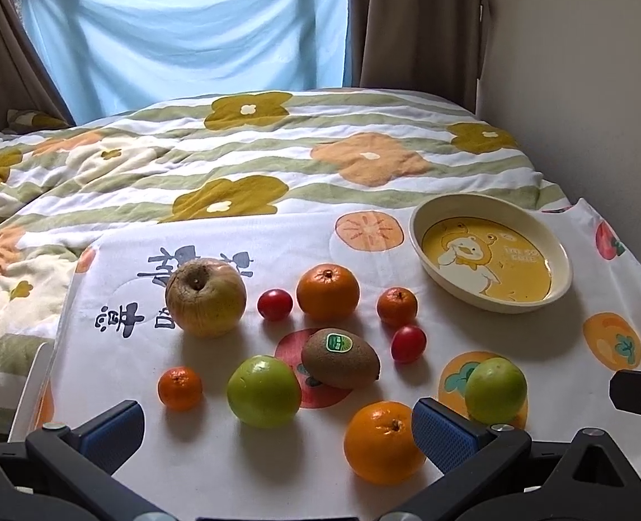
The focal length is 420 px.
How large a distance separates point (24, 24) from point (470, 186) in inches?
68.82

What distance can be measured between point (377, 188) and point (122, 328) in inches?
26.87

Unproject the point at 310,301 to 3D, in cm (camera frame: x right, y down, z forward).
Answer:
(-0.9, 3.7, 37.6)

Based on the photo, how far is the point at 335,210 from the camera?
85.1 cm

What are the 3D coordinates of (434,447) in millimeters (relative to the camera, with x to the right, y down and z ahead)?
(37, 58, 120)

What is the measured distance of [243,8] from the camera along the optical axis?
55.68 inches

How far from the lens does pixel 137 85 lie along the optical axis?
4.941 ft

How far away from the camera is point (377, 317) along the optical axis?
0.40 metres

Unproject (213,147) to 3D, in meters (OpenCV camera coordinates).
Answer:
(-0.286, -0.316, 1.096)

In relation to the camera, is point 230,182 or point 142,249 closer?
point 142,249

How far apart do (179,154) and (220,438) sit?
3.104 feet

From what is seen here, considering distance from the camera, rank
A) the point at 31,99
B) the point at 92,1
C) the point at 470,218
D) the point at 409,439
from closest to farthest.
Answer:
1. the point at 409,439
2. the point at 470,218
3. the point at 92,1
4. the point at 31,99

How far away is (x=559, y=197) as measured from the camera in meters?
0.88

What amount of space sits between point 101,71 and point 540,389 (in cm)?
179.0

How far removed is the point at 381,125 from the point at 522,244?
79.5 centimetres

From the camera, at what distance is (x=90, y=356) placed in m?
0.35

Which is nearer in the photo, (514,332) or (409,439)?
(409,439)

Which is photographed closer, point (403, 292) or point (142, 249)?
point (403, 292)

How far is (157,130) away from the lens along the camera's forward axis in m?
1.19

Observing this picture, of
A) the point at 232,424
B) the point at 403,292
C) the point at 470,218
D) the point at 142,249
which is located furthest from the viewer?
the point at 470,218

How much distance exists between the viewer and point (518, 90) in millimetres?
1267

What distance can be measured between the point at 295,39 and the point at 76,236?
1.20 metres

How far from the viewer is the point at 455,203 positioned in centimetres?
51.7
